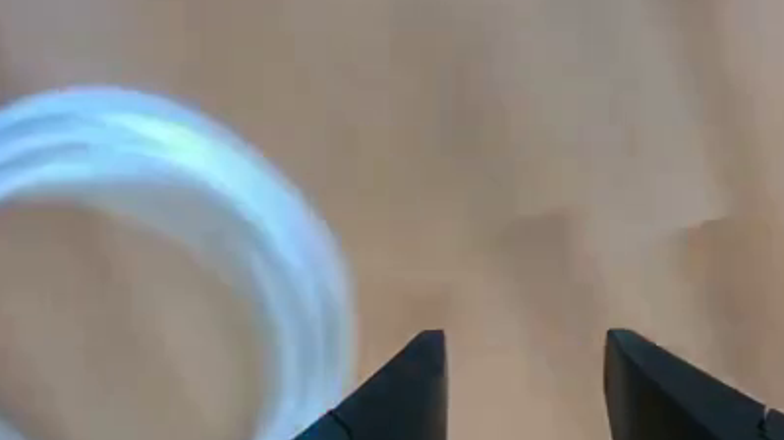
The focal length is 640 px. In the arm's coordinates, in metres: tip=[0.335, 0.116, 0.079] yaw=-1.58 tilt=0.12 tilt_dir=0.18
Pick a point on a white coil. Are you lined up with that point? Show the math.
White coil: pixel (105, 148)
Spot straight below the gripper: (522, 252)
Error right in the image ≈ -0.118 m
Error up in the image ≈ 0.031 m
Image right, in the arm's axes = (cos(yaw), sin(yaw)) = (cos(-1.58), sin(-1.58)) = (-0.009, -1.000)
Image up, in the arm's axes = (-sin(yaw), cos(yaw)) = (1.000, -0.009)
Move = error right × image right + error up × image up = -0.118 × (-0.009, -1.000) + 0.031 × (1.000, -0.009) = (0.032, 0.118) m
Target = tip + move = (0.335, 0.116) + (0.032, 0.118) = (0.367, 0.234) m
Length of the move = √(0.032² + 0.118²) = 0.122 m
Lined up (within 0.02 m)? 0.122 ≥ 0.02, so no
